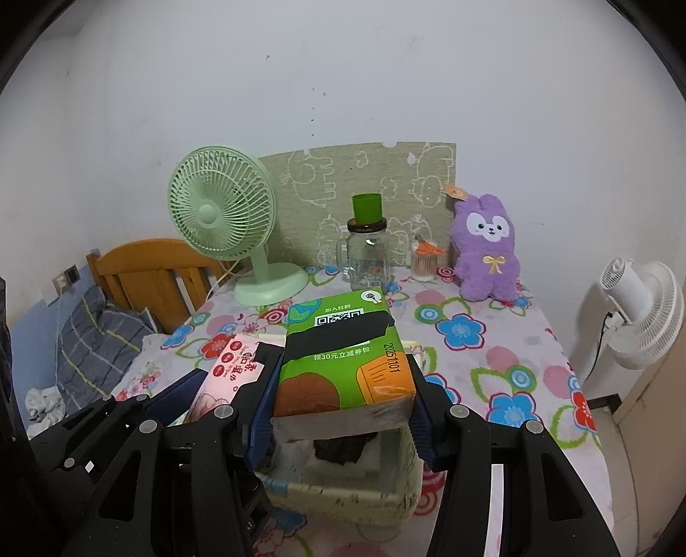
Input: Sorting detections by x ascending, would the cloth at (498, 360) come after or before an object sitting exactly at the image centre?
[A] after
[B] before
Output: [A]
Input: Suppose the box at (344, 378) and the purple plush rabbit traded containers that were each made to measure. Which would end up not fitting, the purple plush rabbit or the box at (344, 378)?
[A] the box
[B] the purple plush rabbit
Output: [B]
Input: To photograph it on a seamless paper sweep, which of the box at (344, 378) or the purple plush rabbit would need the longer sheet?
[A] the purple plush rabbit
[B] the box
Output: [A]
